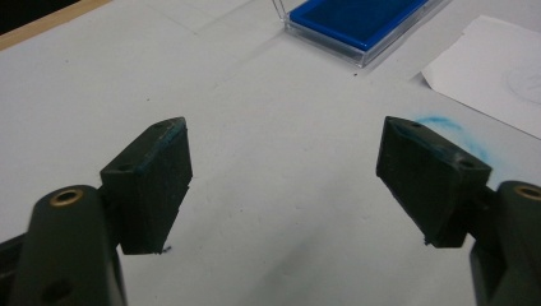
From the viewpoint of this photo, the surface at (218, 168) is 17.7 cm away.
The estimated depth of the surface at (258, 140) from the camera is 18.7 cm.
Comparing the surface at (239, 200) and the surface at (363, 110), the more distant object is the surface at (363, 110).
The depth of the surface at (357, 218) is 14.9 cm.
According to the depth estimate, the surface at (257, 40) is 25.7 cm from the camera.
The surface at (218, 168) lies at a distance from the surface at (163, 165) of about 9.1 cm.
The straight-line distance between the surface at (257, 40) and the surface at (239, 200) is 16.3 cm.
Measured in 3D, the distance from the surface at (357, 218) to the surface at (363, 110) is 8.1 cm.
